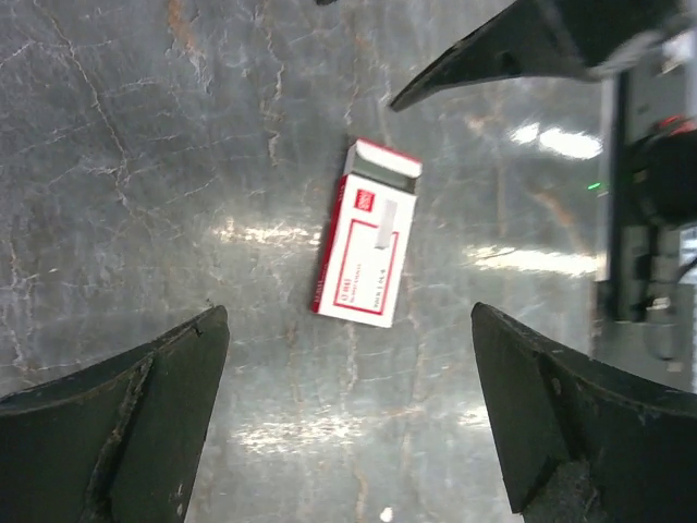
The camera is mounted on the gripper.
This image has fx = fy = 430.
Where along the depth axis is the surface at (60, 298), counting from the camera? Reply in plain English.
Along the camera's viewing axis, the surface at (60, 298) is 6.6 inches out.
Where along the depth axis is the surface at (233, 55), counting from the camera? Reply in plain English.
Along the camera's viewing axis, the surface at (233, 55) is 7.7 inches out.
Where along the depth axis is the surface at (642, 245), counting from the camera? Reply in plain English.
Along the camera's viewing axis, the surface at (642, 245) is 11.7 inches out.
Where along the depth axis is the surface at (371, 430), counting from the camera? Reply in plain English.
Along the camera's viewing axis, the surface at (371, 430) is 8.7 inches out.
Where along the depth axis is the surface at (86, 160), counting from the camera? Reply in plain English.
Along the camera's viewing axis, the surface at (86, 160) is 6.7 inches out.
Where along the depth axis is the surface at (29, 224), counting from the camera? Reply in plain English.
Along the camera's viewing axis, the surface at (29, 224) is 6.4 inches out.
